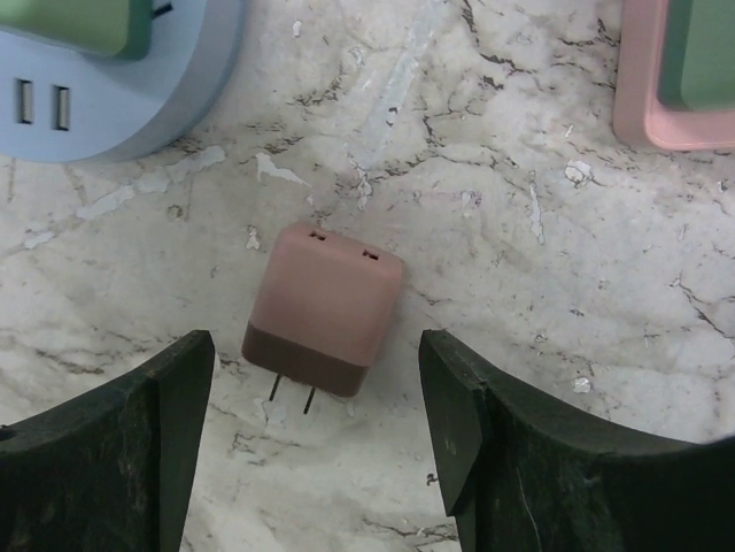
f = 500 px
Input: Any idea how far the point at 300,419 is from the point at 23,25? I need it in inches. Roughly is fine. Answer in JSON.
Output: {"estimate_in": 6}
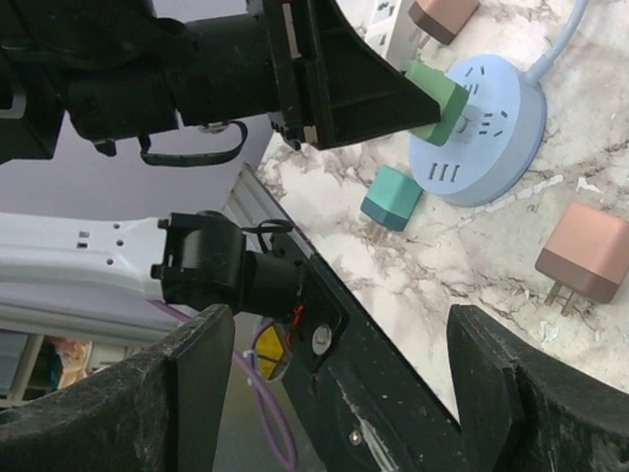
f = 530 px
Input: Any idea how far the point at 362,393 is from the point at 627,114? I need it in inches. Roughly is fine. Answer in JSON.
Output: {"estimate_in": 11}
